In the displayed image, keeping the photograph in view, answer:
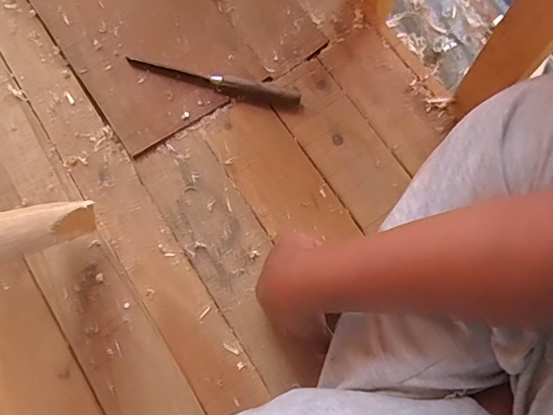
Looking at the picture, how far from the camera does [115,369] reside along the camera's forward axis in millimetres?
501

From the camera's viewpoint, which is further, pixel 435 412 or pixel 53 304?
pixel 53 304

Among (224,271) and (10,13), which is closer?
(224,271)

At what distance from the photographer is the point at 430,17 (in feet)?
3.941

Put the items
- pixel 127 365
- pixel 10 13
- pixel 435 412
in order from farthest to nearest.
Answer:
pixel 10 13 > pixel 127 365 > pixel 435 412

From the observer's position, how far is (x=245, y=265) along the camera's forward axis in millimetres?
536

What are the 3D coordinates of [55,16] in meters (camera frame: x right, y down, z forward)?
(-0.284, -0.245, 0.627)

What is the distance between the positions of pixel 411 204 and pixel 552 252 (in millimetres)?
152

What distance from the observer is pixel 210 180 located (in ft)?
1.854

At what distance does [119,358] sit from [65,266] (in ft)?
0.383

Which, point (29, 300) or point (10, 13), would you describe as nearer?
point (29, 300)

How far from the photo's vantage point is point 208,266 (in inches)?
21.08

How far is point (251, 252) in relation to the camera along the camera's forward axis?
538mm

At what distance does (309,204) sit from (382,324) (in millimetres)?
191

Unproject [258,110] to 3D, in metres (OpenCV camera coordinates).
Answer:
(-0.022, -0.117, 0.594)

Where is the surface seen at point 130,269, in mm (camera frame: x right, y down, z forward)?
(-160, 68, 534)

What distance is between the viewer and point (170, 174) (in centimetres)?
56.5

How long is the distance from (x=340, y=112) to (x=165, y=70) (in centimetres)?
22.1

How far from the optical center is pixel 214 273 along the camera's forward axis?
53.5 centimetres

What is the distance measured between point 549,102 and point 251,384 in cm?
37.5

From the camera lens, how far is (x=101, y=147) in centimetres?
57.7

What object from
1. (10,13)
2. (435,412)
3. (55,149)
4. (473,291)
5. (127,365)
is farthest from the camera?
(10,13)

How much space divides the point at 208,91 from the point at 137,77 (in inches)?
3.47
